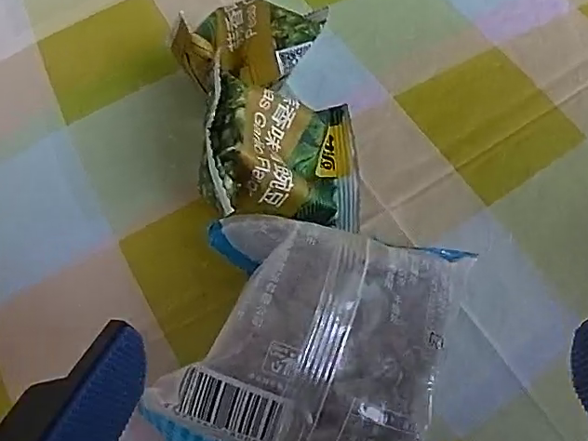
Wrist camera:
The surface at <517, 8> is 0.0 centimeters above the tabletop.
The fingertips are 4.1 centimeters off the tabletop.
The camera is 17.1 centimeters above the tabletop.
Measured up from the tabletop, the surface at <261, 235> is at 3.2 centimeters.
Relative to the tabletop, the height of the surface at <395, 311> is 3.7 centimeters.
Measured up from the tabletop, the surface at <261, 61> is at 3.4 centimeters.
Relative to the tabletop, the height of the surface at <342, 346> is 3.9 centimeters.
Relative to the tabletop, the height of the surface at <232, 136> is 3.6 centimeters.
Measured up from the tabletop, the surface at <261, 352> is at 4.1 centimeters.
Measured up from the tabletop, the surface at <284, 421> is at 3.7 centimeters.
